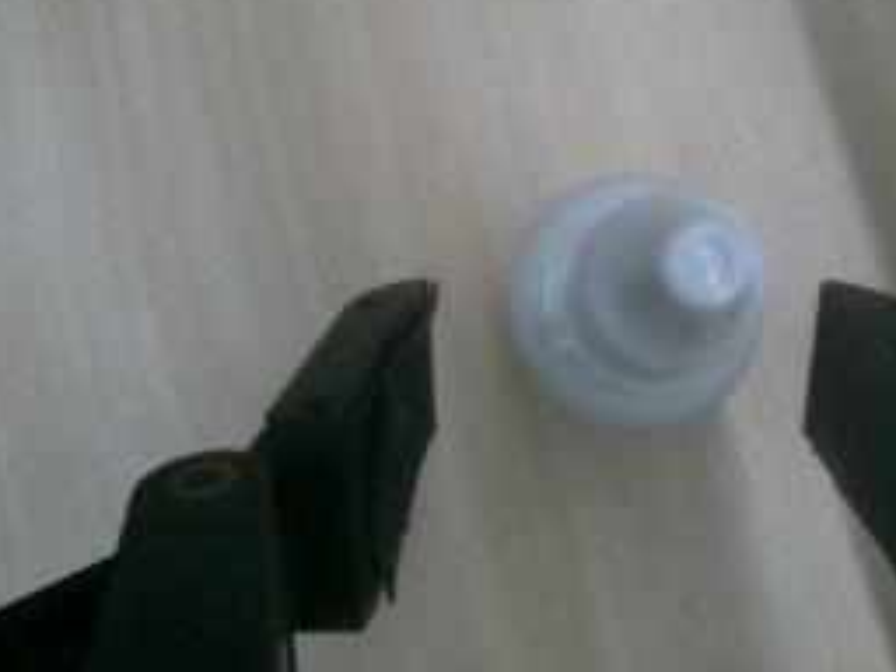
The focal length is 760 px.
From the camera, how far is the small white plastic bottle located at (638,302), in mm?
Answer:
approximately 131 mm
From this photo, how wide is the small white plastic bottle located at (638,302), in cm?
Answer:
approximately 4.6 cm
